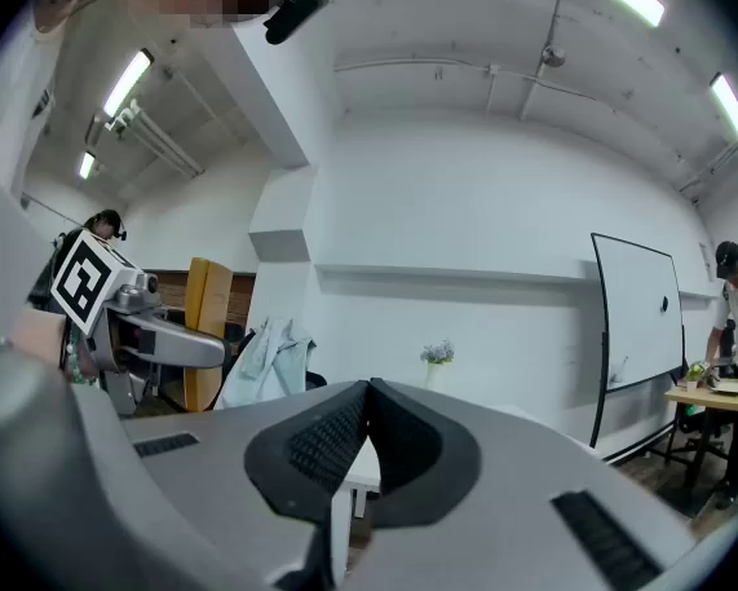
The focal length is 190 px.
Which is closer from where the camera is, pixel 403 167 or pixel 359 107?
pixel 403 167

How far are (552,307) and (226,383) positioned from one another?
70.67 inches

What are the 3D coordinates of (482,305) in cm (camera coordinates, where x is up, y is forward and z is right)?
(-6.9, 108.9, 69.4)

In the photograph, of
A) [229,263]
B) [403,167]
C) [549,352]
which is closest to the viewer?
[549,352]

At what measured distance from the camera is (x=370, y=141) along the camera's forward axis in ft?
4.340

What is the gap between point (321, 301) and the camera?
4.117ft

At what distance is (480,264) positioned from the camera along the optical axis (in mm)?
988

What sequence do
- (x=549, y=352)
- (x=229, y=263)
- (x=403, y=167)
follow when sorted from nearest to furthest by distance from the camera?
(x=549, y=352) < (x=403, y=167) < (x=229, y=263)

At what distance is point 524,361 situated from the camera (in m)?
0.973

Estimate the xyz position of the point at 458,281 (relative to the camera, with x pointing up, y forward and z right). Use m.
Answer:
(0.086, 1.147, 0.556)

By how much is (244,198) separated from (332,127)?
100.5 centimetres

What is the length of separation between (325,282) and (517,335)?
1.280 metres

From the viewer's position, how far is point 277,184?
1.147 meters

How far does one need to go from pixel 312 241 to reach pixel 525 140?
1.958 meters

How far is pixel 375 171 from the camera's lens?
1.240m

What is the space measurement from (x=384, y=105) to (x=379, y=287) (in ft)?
5.984

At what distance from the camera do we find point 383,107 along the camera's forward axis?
1.419 m

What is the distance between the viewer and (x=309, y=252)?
1107 mm

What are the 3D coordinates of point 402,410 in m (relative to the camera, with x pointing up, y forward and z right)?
(-0.054, 0.083, 0.015)

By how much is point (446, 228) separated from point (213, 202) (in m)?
2.204

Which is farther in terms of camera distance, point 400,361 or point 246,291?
point 246,291

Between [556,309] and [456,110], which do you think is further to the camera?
[456,110]

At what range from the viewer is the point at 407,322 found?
1.148 metres
